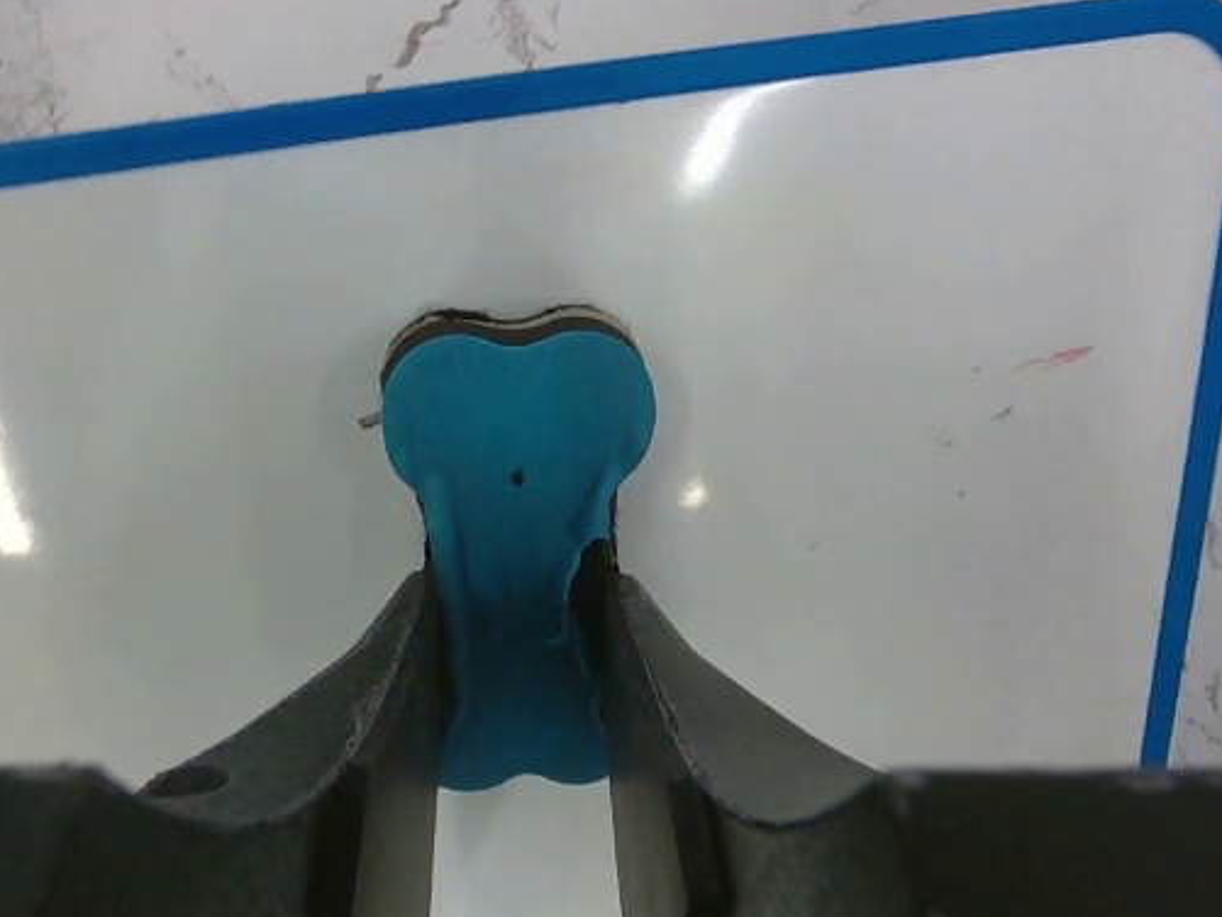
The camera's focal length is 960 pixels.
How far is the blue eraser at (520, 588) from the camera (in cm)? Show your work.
True size ≈ 6.5 cm
Edge pixels: (510, 320), (527, 773)
Size in pixels = √((527 − 510)² + (773 − 320)²) = 453 px
Depth = focal length × true size / size in pixels = 960 × 6.5 / 453 = 13.8 cm
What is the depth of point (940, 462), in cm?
16.7
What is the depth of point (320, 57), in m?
0.299
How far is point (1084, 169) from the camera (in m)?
0.153
